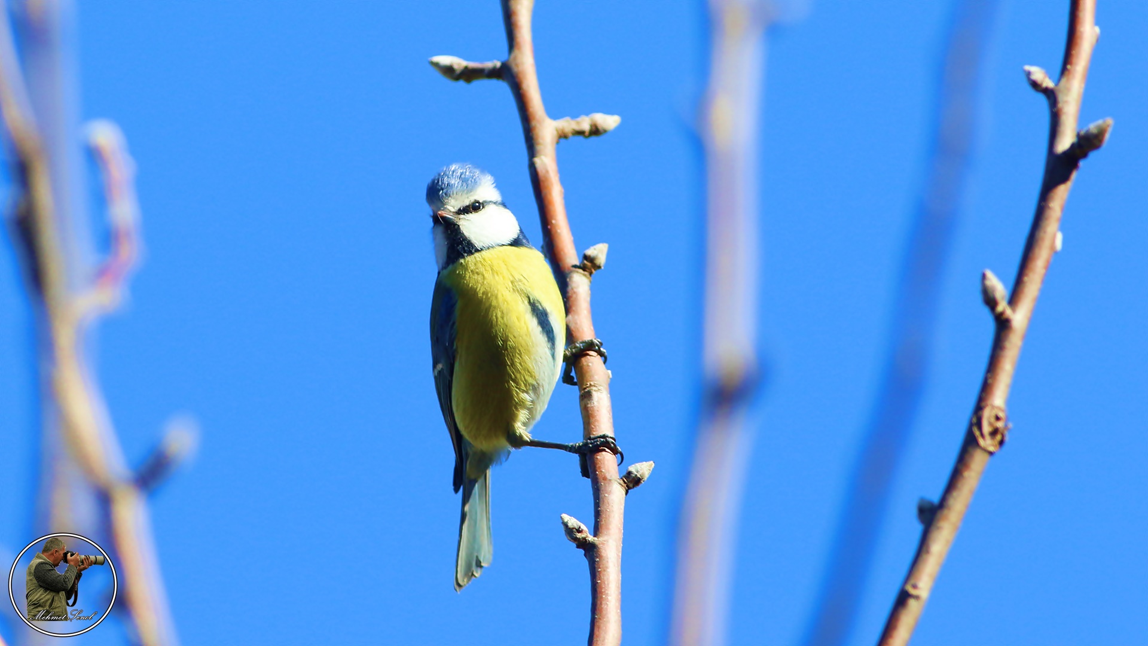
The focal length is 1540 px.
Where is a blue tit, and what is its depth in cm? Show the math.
Pixel: (488, 340)
Edge pixels: (481, 171), (488, 564)
Span in the image = √((488 - 481)² + (564 - 171)²) = 393 px
True span ≈ 10.2 cm
Depth = focal length · true span / span in the image = 1540 · 10.2 / 393 = 40.0 cm
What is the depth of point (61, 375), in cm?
20.0
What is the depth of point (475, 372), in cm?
39.5
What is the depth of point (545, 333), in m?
0.39
